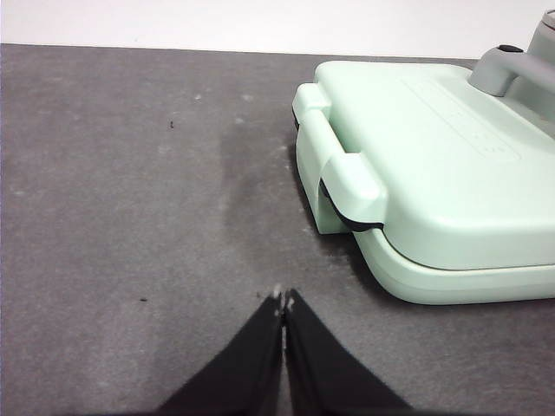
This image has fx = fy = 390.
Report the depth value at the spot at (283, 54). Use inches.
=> 26.8
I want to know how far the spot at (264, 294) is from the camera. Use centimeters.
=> 26.3
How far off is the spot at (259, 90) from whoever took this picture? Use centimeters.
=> 54.1
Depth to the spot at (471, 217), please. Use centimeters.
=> 20.7
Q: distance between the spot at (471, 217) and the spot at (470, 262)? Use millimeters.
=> 27
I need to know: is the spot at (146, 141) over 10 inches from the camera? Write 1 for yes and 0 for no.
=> 1
